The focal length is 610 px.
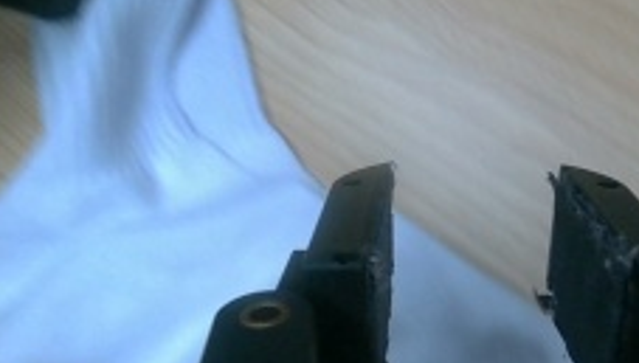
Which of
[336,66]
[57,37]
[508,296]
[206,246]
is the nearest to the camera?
[508,296]

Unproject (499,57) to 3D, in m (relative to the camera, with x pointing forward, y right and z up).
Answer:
(0.196, 0.059, 0.041)

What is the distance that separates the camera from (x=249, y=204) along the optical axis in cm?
18.6

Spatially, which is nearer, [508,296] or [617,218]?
[617,218]

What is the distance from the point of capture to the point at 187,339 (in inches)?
6.93

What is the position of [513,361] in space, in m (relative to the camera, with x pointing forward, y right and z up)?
(0.155, 0.051, -0.048)

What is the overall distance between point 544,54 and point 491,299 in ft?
0.277

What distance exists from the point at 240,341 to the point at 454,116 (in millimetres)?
137

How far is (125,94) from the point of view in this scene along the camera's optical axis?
0.701ft

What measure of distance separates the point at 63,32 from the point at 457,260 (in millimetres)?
158

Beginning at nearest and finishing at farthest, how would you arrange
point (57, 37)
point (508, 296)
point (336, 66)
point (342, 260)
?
1. point (342, 260)
2. point (508, 296)
3. point (336, 66)
4. point (57, 37)

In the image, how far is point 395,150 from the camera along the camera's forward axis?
19.0 centimetres

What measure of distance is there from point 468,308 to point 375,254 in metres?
0.092

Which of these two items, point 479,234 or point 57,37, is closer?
point 479,234

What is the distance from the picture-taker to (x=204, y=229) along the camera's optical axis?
18.6 cm

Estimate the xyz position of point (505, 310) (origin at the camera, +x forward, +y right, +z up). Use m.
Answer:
(0.160, 0.051, -0.035)

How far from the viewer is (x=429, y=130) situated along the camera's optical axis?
0.623 ft

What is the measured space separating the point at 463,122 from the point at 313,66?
0.054 meters

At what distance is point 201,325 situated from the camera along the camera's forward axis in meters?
0.177

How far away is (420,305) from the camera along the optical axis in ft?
0.539

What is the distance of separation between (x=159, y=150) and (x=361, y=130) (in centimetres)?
6.4

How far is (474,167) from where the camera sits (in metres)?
0.182

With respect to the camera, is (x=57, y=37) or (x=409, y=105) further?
(x=57, y=37)
